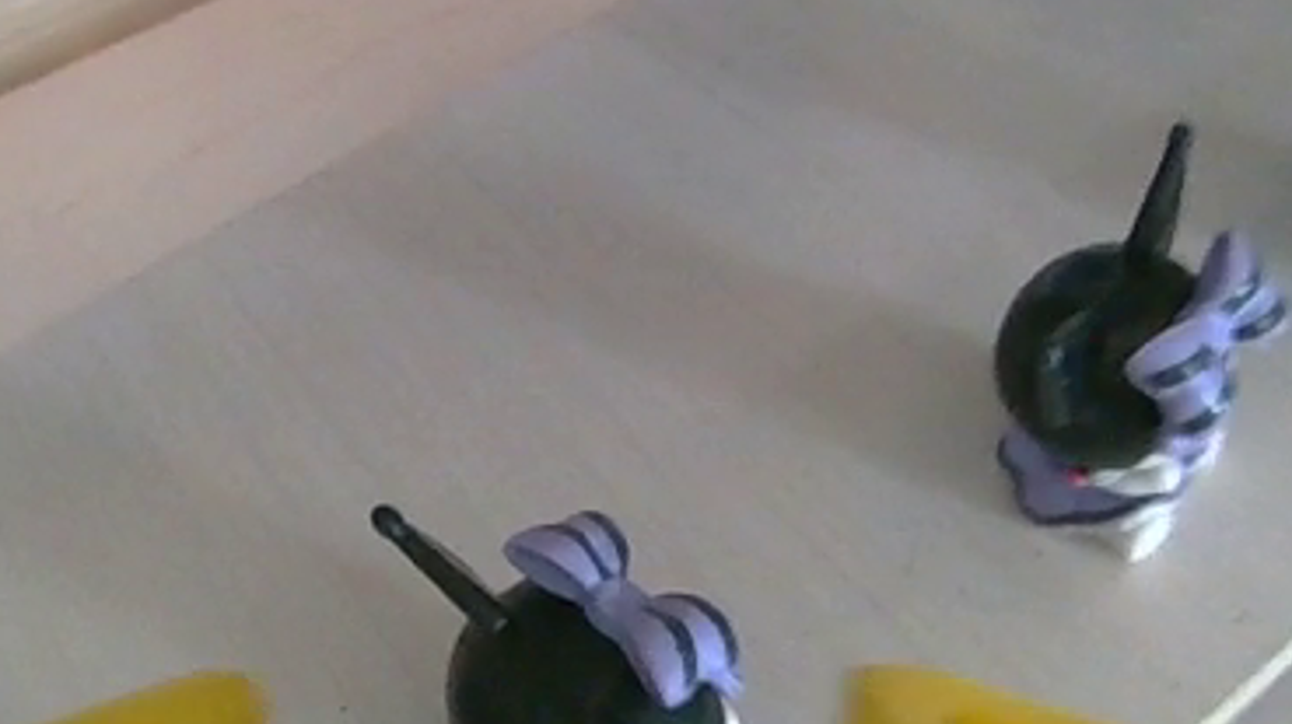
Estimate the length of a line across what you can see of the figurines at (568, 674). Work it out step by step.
True size ≈ 3.7 cm
Opposite edges: (449, 719), (724, 616)
Size in pixels = √((724 − 449)² + (719 − 616)²) = 294 px
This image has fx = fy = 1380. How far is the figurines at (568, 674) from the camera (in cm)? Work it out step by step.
Depth = focal length × true size ÷ size in pixels = 1380 × 3.7 ÷ 294 = 17.4 cm
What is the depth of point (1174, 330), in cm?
18.7
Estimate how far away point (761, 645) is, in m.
0.220
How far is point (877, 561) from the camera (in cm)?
22.7
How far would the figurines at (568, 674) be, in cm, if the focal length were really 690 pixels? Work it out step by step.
Depth = focal length × true size ÷ size in pixels = 690 × 3.7 ÷ 294 = 8.7 cm
